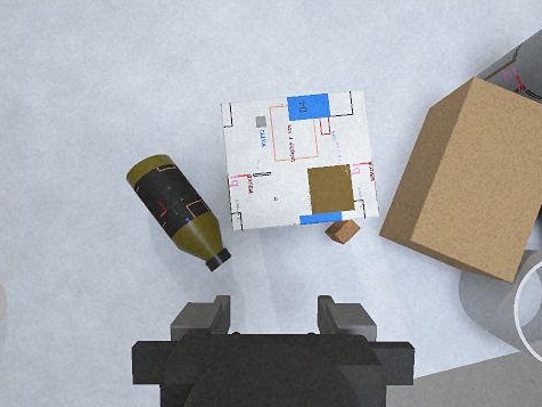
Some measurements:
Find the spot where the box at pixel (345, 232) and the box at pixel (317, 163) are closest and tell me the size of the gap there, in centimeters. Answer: 1.7
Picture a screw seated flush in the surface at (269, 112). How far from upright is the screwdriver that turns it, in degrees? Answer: 0
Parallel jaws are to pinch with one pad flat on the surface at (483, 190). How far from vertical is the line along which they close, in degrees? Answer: 0
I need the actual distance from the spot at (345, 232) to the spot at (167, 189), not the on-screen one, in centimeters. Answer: 20.1
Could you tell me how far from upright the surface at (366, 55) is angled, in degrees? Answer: 90
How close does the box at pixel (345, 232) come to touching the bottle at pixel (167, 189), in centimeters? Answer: 12.0
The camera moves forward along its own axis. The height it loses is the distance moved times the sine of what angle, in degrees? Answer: 86
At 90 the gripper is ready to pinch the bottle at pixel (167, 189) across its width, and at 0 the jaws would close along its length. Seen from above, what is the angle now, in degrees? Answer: 52
